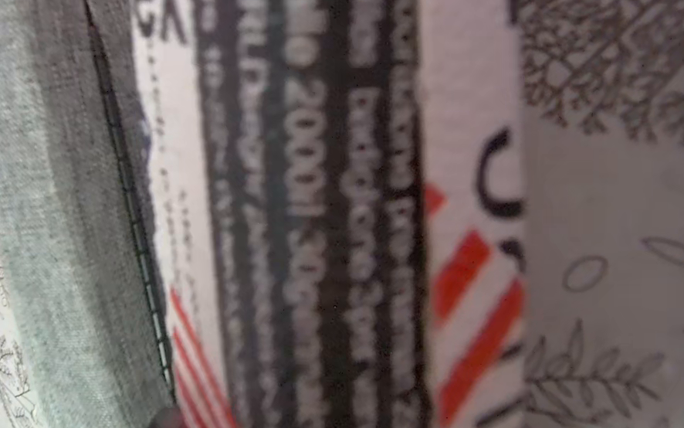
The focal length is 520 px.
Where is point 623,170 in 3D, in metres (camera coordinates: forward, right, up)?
(0.078, 0.041, 0.006)

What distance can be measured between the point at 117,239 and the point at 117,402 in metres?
0.03

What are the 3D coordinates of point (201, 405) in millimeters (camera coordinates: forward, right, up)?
(66, -18, -22)

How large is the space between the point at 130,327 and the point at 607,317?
0.09 metres

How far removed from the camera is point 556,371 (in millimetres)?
93

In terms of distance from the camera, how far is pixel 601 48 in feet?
0.24

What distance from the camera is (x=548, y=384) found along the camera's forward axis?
0.10 meters

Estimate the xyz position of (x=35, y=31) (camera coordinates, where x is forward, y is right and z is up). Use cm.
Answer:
(8.6, -5.4, 3.0)

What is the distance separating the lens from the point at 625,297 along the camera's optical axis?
0.274 feet

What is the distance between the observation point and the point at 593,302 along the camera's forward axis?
0.282 feet

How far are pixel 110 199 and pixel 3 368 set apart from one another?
0.20 m

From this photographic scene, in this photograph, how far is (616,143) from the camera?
0.252ft

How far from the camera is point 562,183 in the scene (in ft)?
0.27

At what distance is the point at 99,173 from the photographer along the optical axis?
0.311 feet

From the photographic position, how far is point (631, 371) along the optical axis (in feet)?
0.28
